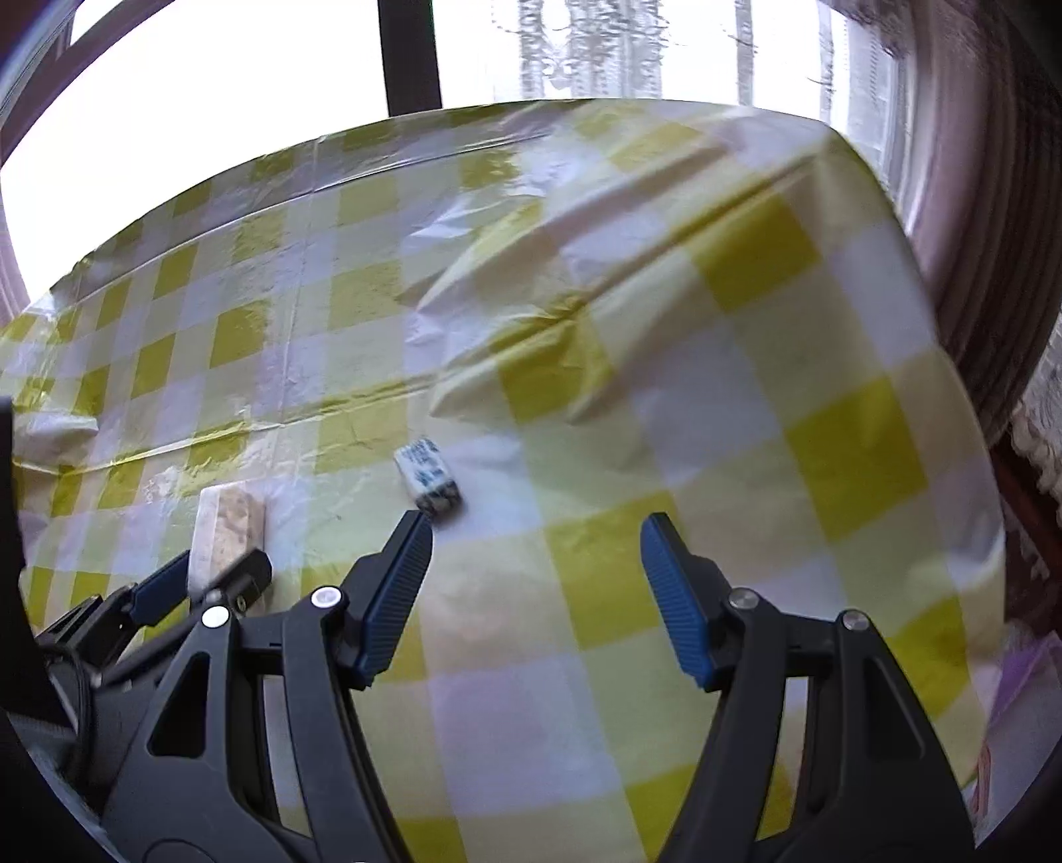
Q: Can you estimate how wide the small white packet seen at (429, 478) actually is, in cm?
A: Approx. 2.0 cm.
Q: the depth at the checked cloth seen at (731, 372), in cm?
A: Approx. 16.3 cm.
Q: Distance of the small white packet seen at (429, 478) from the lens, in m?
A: Approx. 0.172 m.
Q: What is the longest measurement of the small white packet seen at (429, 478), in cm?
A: Approx. 3.8 cm.
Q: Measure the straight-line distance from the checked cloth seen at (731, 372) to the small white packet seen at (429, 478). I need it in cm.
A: Approx. 13.9 cm.
